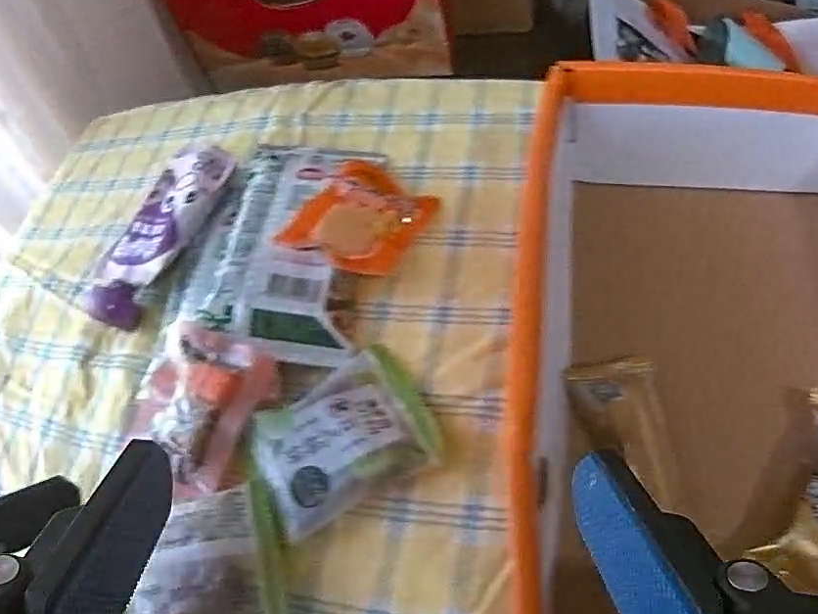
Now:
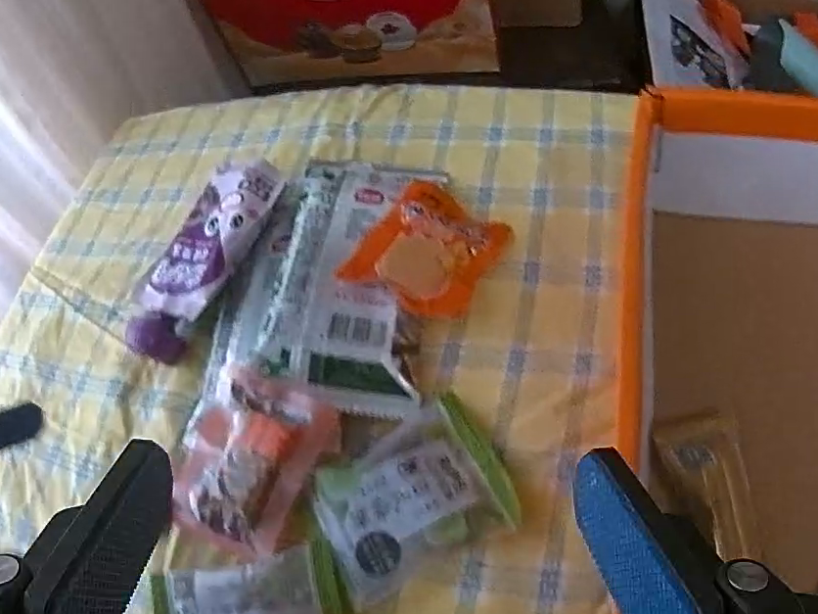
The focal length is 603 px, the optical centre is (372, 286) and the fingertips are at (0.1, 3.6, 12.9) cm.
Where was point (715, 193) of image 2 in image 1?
[631, 161]
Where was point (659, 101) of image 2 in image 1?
[569, 74]
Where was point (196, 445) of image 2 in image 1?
[148, 397]
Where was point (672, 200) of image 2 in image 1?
[590, 169]
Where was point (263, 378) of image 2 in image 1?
[209, 332]
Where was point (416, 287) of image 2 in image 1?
[348, 249]
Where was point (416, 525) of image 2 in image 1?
[344, 459]
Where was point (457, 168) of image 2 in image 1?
[394, 150]
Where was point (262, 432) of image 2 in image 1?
[206, 379]
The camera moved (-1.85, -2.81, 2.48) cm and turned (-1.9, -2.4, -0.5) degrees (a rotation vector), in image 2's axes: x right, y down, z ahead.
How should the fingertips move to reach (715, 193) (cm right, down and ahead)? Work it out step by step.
Match in image 1: (631, 161)
Lens distortion: large, but it has little effect on this depth
Without the rotation = (631, 161) rotated by (1.9, 2.4, 0.5) degrees = (665, 140)
Shift in y = 140 - 193 = -53 px
Pixels from centre = 140 - 286 = -146 px
Depth = (focal length * move down - pixels from centre * move ahead) / shift = (603 * (-2.81) - (-146) * 2.48) / (-53) = (-1694.43 - (-362.08)) / (-53) = -1332.35 / (-53) = 25.1 cm
Right of the camera: about 16.3 cm
Down from the camera: about -4.4 cm
From the fingertips = (right, down, depth) - fingertips = (16.3, -4.4, 25.1) - (0.1, 3.6, 12.9) = (16.2, -8.0, 12.2) cm
If I closed now, would that point be between the fingertips? no
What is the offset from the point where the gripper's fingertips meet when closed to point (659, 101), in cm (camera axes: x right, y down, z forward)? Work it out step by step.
Match in image 1: (569, 74)
Lens distortion: too large to triangulate
Depth by eye: about 22.3 cm
Right of the camera: about 12.0 cm
Down from the camera: about -7.7 cm
From the fingertips = (right, down, depth) - fingertips = (12.0, -7.7, 22.3) - (0.1, 3.6, 12.9) = (11.9, -11.3, 9.4) cm
If I closed now, would that point be between the fingertips? no
